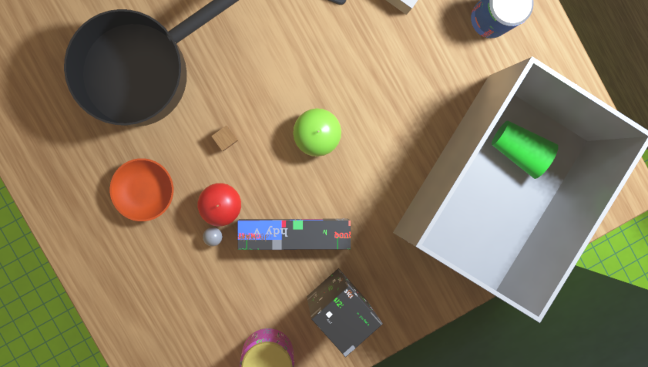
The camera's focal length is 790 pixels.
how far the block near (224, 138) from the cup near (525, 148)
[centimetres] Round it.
47 cm
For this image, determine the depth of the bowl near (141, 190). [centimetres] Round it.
126 cm
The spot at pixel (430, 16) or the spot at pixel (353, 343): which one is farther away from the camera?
the spot at pixel (430, 16)
